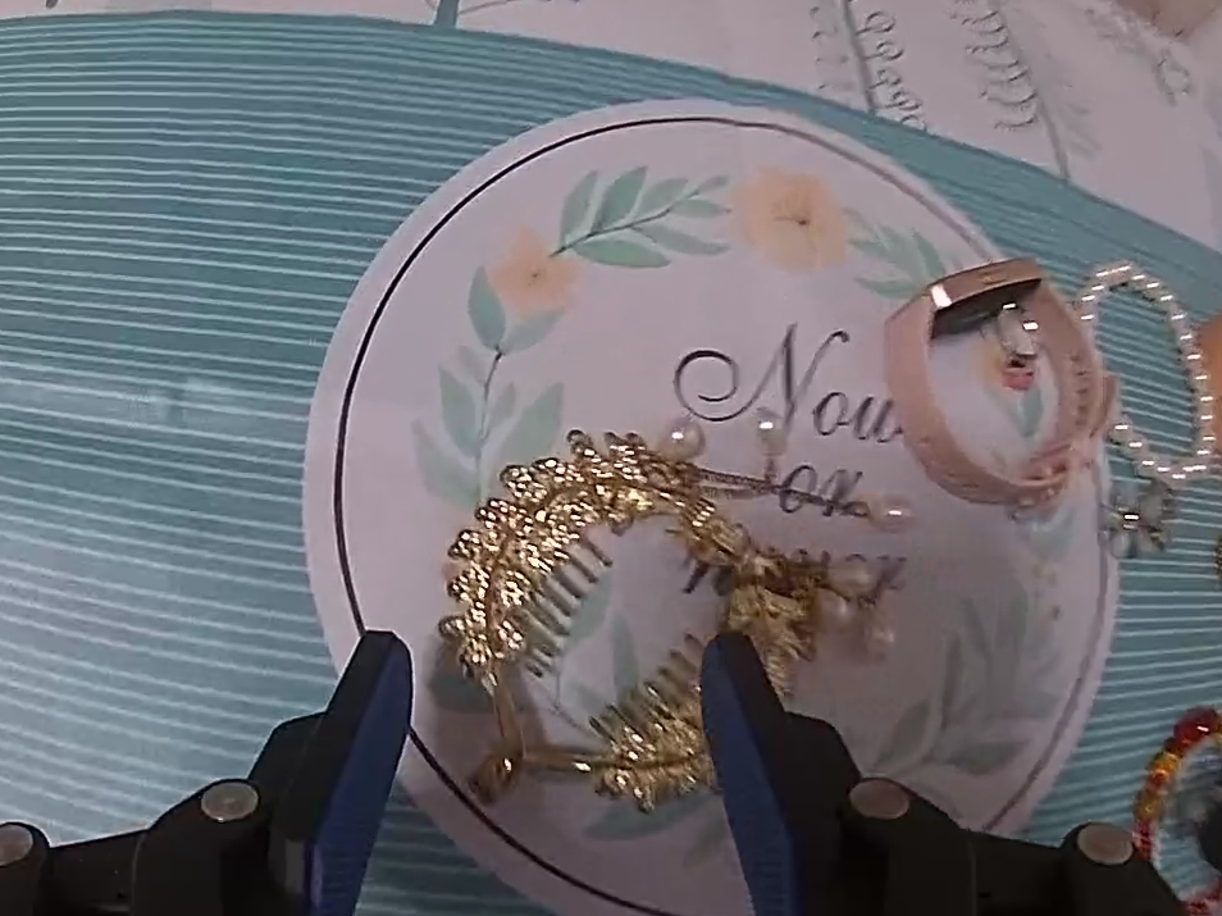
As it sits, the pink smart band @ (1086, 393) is 0.024 m tall.
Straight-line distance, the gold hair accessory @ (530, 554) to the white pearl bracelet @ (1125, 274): 0.215 m.
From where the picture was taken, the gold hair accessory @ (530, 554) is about 0.153 m away.
